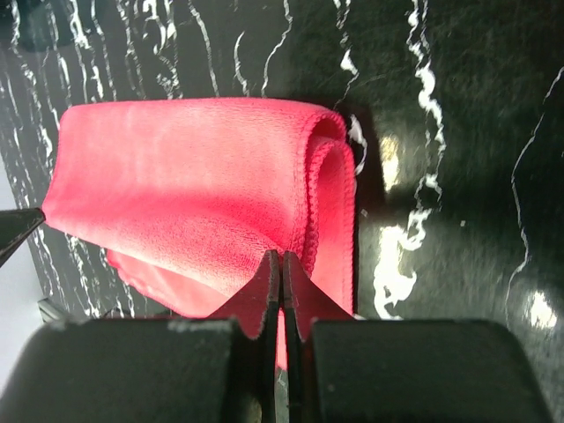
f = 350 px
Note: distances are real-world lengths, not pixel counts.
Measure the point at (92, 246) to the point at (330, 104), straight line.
395 millimetres.
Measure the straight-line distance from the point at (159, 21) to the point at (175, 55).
29 millimetres.
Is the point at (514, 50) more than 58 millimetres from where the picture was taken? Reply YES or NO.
YES.
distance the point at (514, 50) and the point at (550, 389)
146 millimetres.
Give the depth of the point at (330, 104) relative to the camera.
184 millimetres.
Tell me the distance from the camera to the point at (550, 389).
153 millimetres.
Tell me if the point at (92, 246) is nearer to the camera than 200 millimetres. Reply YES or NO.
NO.
